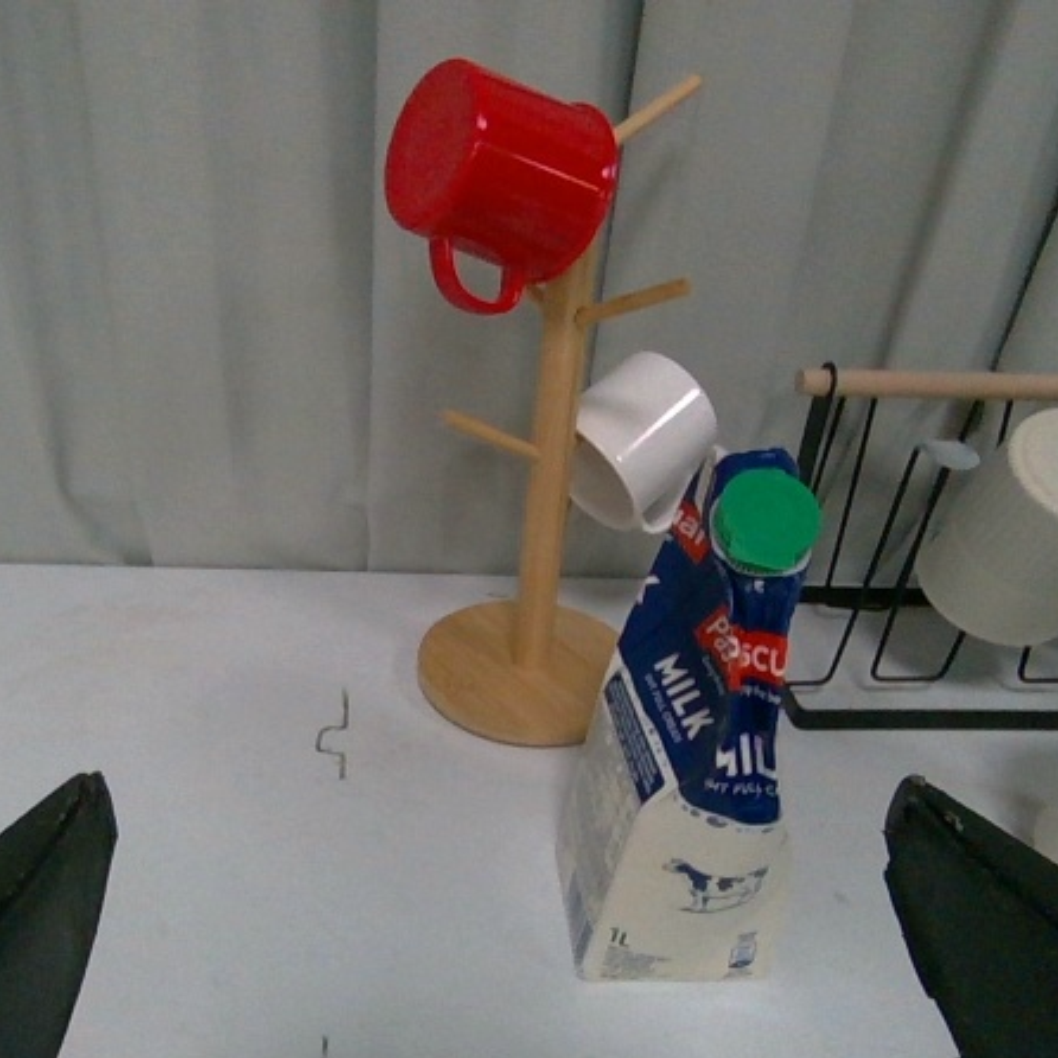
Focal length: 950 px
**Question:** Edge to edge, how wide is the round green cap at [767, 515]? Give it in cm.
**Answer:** About 3.1 centimetres

